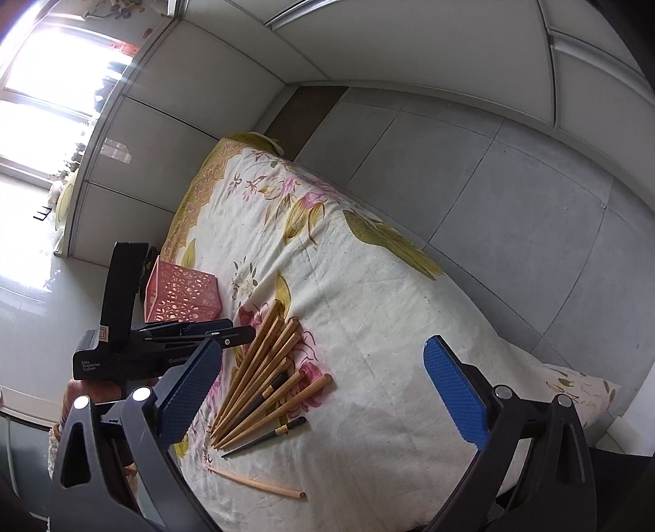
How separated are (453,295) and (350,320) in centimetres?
8.1

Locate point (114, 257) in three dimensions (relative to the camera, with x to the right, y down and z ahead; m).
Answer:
(-0.152, -0.010, 0.138)

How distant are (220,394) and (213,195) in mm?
372

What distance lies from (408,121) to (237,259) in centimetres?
57.3

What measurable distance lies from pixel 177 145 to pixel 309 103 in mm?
604

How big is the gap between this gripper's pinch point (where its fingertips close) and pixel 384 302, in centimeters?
6.6

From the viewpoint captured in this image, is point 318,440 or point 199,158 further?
point 199,158

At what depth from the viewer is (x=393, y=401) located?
152 millimetres

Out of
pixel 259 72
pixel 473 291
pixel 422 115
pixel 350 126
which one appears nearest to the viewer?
pixel 473 291

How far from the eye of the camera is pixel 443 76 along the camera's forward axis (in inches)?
14.47

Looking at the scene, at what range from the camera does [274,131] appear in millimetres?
1042

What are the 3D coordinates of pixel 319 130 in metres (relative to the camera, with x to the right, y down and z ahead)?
(-0.010, -0.508, 0.810)

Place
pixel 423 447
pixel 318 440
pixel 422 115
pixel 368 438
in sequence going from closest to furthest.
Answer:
1. pixel 423 447
2. pixel 368 438
3. pixel 318 440
4. pixel 422 115

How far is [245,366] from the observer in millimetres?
267

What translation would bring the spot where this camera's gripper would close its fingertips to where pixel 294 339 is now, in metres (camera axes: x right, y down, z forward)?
(-0.027, 0.025, 0.095)

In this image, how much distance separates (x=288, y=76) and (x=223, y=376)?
1.135 m

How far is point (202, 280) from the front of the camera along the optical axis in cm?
34.7

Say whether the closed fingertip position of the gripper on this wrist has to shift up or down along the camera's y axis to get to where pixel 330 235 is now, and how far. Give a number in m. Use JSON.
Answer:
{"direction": "up", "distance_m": 0.069}

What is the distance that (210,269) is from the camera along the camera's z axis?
0.394m

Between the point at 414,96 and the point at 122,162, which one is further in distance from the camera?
the point at 122,162

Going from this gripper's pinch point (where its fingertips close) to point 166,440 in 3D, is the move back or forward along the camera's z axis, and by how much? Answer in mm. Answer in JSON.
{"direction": "back", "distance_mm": 73}

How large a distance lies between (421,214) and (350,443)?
0.468 metres

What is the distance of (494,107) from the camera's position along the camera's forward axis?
35.9 cm

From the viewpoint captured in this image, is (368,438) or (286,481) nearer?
(368,438)

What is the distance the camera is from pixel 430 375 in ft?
0.333

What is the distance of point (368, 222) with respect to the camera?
0.787 feet

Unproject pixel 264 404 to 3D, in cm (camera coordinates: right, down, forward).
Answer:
(-5.9, 13.6, 22.8)
